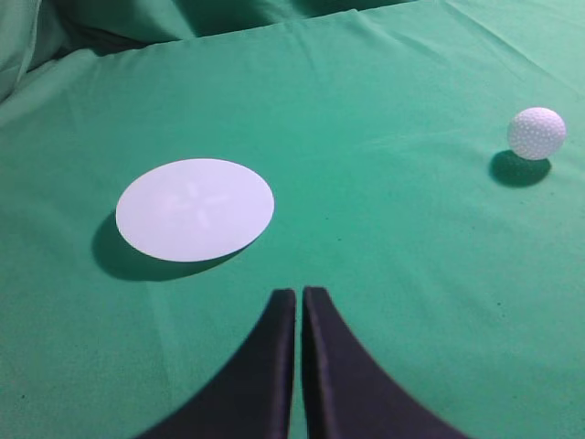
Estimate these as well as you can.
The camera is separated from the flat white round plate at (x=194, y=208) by 34.3 centimetres.
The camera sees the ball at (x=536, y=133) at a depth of 33.1 centimetres.
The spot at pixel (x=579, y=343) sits 23.8 centimetres from the camera.
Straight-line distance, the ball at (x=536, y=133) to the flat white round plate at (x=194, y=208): 25.9 centimetres.
